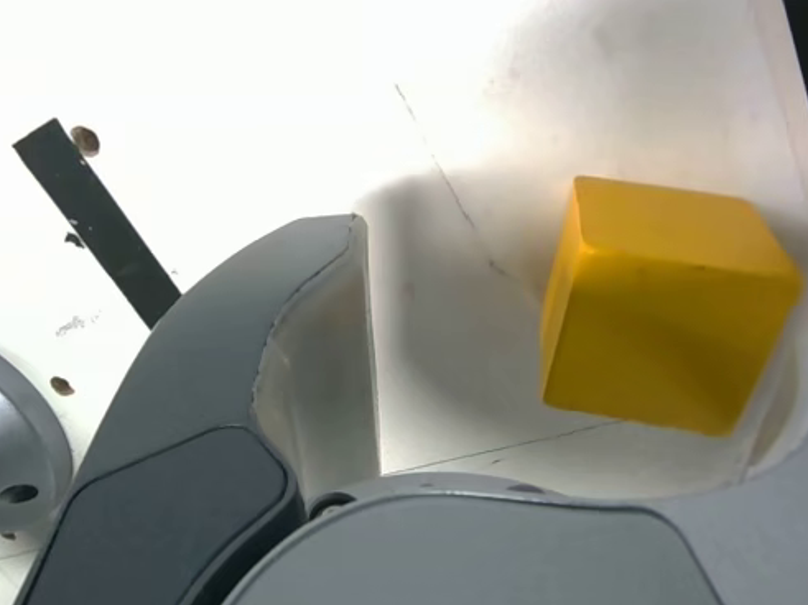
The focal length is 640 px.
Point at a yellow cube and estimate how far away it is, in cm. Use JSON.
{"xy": [667, 303], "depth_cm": 12.4}
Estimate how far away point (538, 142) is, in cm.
15.4
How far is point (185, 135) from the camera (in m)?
0.175
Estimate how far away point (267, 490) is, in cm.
6.7
